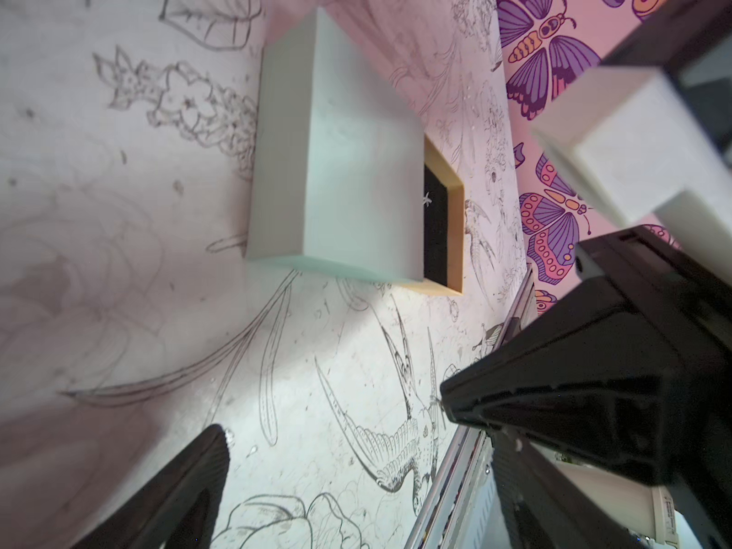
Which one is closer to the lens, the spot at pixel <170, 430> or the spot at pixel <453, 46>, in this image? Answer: In this photo, of the spot at pixel <170, 430> and the spot at pixel <453, 46>, the one closer to the camera is the spot at pixel <170, 430>.
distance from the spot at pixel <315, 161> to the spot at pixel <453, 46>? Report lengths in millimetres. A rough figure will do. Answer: The distance of the spot at pixel <315, 161> from the spot at pixel <453, 46> is about 322 mm.
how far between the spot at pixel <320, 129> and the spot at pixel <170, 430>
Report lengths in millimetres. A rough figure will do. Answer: The vector from the spot at pixel <320, 129> to the spot at pixel <170, 430> has a length of 112 mm.
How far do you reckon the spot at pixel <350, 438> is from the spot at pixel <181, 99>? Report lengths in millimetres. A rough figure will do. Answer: As the crow flies, the spot at pixel <350, 438> to the spot at pixel <181, 99> is 171 mm.
